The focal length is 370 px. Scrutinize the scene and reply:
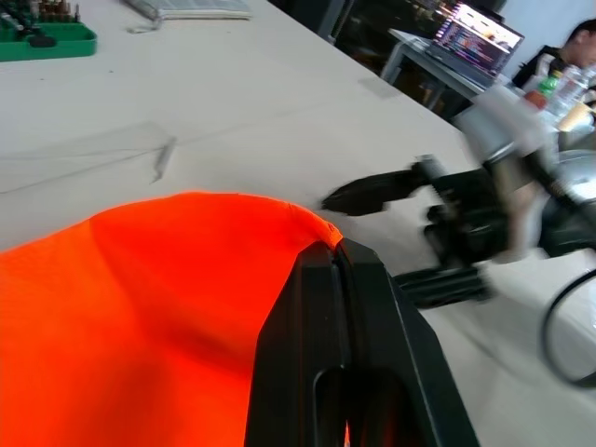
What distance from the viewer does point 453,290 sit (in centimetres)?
21.1

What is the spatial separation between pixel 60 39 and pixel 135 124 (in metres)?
0.107

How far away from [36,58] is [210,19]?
0.285m

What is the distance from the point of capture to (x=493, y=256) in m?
0.216

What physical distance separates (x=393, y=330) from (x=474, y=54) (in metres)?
1.641

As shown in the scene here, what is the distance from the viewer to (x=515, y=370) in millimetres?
250

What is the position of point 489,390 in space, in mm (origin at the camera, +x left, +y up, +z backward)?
(-119, -104, -227)

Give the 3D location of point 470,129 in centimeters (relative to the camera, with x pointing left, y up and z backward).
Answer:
(-8.6, 4.7, -18.1)

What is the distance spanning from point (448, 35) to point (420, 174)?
1.469m

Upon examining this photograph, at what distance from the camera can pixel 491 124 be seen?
0.173m

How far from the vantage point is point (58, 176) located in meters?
0.209

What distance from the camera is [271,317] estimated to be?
0.228 ft

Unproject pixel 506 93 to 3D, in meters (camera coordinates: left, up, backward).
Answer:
(-0.101, 0.063, -0.177)

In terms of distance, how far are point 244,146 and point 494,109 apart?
19.5 cm

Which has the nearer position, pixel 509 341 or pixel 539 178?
pixel 539 178

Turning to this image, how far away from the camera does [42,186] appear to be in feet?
0.653

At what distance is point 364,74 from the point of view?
62.3cm

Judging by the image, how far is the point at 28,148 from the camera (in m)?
0.214

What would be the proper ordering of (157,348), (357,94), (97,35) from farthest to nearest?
(357,94)
(97,35)
(157,348)

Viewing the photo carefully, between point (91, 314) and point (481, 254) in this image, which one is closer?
point (91, 314)

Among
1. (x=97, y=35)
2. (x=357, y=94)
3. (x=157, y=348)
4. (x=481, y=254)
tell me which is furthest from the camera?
(x=357, y=94)

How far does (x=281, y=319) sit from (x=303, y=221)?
42mm

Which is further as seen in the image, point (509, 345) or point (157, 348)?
point (509, 345)
